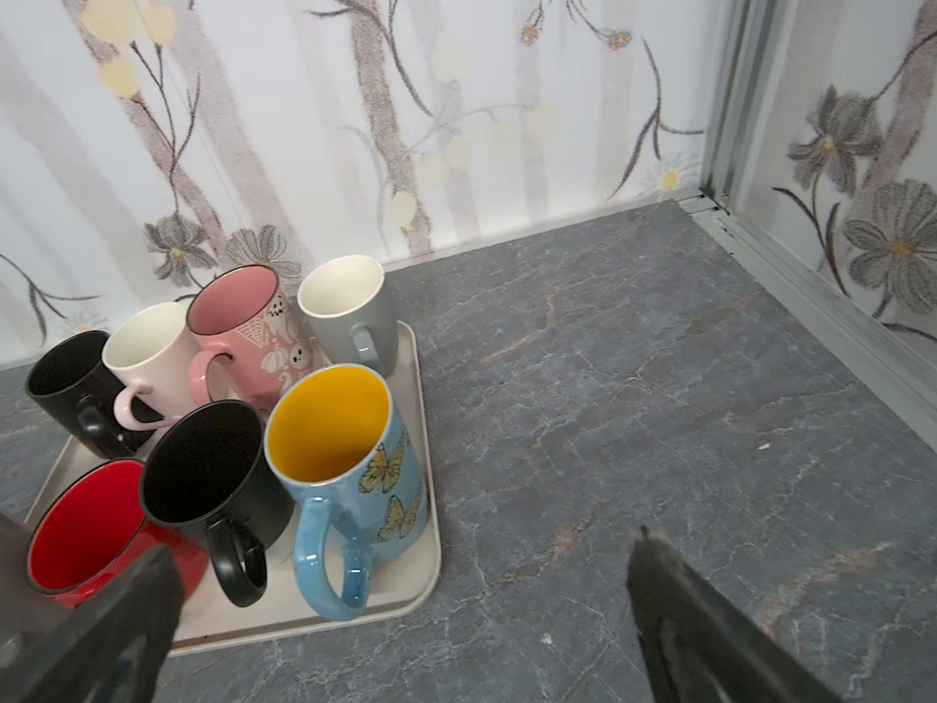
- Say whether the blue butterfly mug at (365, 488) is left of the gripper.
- yes
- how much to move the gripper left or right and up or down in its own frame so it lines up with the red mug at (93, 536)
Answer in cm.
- left by 24 cm; down by 21 cm
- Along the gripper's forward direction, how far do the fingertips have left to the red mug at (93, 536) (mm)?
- around 180 mm
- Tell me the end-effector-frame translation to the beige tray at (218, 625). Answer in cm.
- left by 13 cm; down by 25 cm; forward by 14 cm
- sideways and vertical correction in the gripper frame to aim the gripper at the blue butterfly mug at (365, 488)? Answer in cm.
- left by 2 cm; down by 12 cm
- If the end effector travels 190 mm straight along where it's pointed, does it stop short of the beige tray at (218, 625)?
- no
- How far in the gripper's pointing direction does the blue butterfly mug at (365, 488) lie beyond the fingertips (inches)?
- around 5 in
